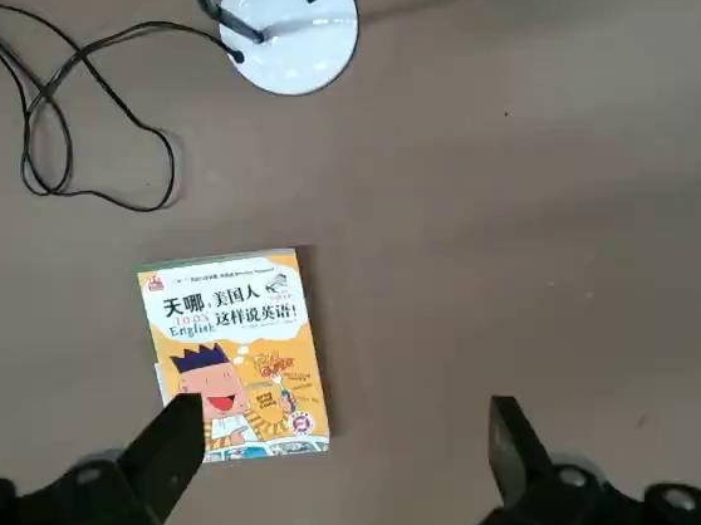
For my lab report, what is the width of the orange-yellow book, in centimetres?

18.3 centimeters or so.

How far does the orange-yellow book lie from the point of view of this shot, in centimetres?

The camera is 54.2 centimeters from the orange-yellow book.

